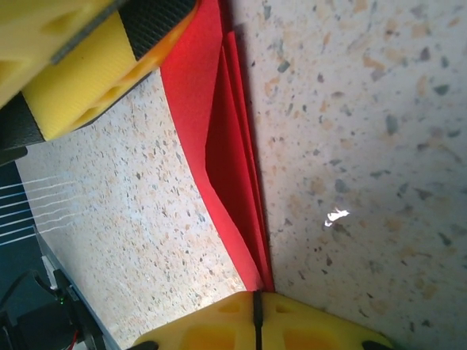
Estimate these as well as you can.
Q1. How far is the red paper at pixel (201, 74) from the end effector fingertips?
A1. around 3 in

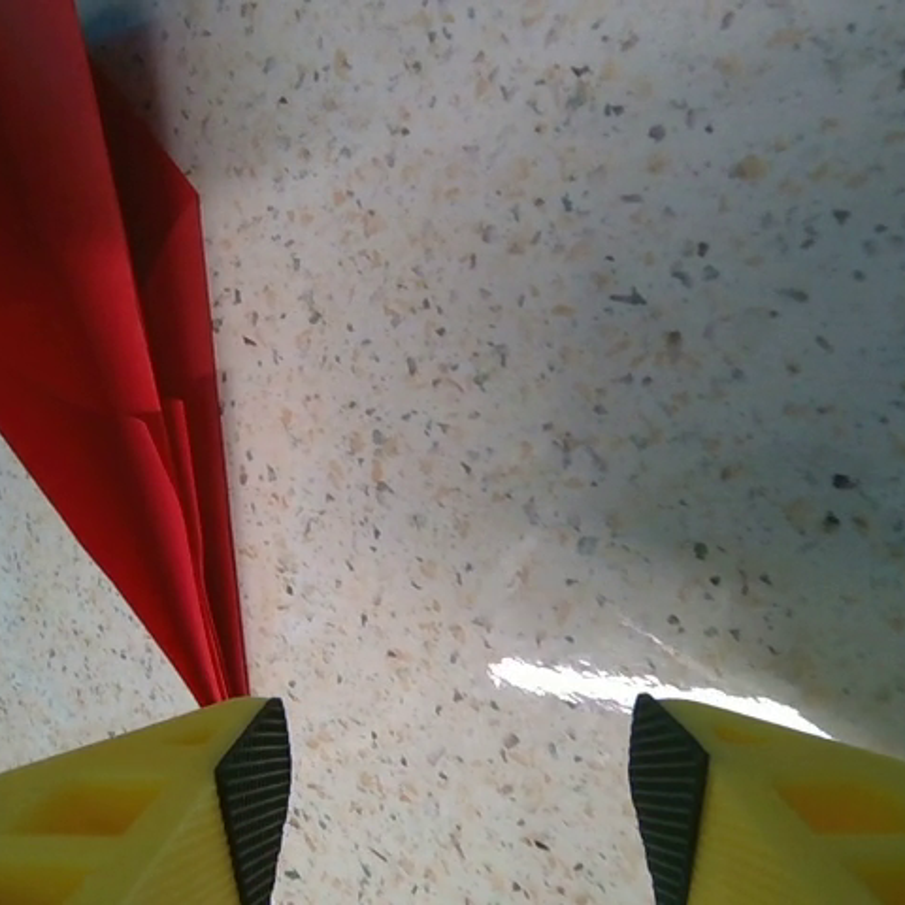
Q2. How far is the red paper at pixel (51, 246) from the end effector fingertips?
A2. around 6 in

